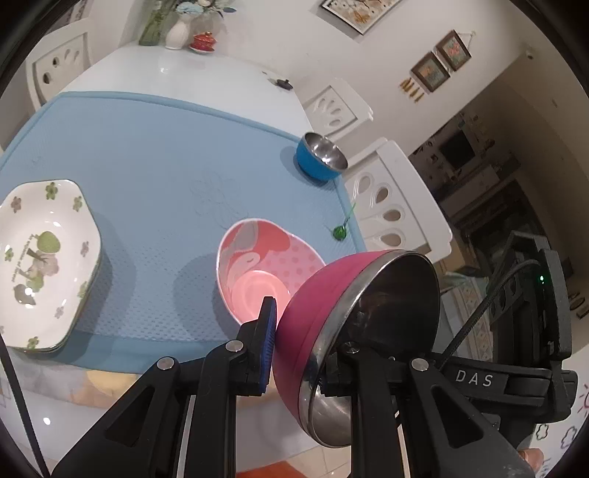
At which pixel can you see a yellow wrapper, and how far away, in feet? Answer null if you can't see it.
null
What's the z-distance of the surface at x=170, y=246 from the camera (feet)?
It's roughly 0.8ft from the lens.
